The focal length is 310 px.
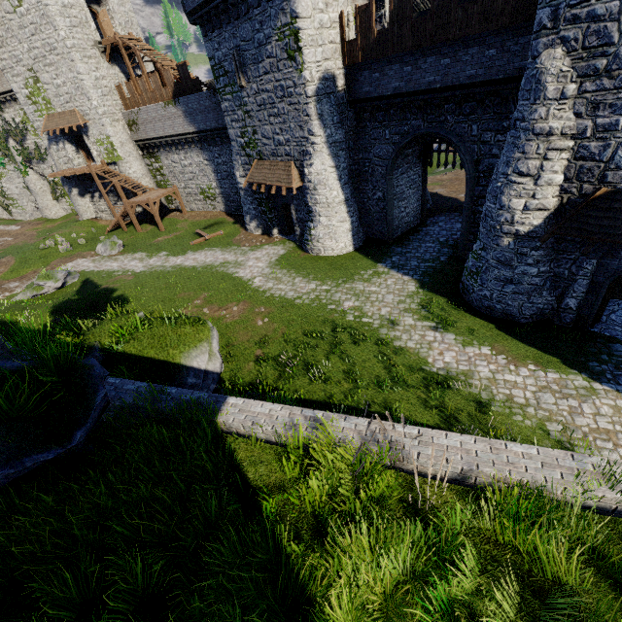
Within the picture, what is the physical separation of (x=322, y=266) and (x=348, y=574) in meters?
17.7

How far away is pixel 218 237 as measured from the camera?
89.8 feet

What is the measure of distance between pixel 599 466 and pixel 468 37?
16.0m

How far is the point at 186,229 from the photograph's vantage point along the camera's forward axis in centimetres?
3067

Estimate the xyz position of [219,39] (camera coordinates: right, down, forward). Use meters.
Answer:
(-5.70, -16.85, 19.30)

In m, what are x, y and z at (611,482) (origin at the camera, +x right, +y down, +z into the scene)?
(3.60, 2.05, 3.72)

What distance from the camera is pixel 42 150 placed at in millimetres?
37875

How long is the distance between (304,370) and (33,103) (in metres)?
40.3

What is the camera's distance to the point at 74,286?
2373cm

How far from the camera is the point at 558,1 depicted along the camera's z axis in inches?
342

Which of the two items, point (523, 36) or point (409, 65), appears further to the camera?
point (409, 65)

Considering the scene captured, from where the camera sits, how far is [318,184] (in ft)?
61.5

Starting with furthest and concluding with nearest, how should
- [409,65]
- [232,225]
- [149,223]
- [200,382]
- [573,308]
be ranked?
[149,223]
[232,225]
[409,65]
[573,308]
[200,382]

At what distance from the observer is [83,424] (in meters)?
4.54

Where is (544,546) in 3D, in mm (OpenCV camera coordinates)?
(2494, 2515, 3318)

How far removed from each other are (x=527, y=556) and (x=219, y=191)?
3332cm

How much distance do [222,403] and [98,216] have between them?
136 ft

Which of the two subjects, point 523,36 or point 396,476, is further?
point 523,36

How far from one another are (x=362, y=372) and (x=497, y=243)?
7481 mm

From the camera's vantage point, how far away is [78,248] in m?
30.9

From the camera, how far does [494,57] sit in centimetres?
1240

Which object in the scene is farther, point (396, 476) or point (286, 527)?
point (396, 476)

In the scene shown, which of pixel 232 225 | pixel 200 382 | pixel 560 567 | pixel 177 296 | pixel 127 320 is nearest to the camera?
pixel 560 567
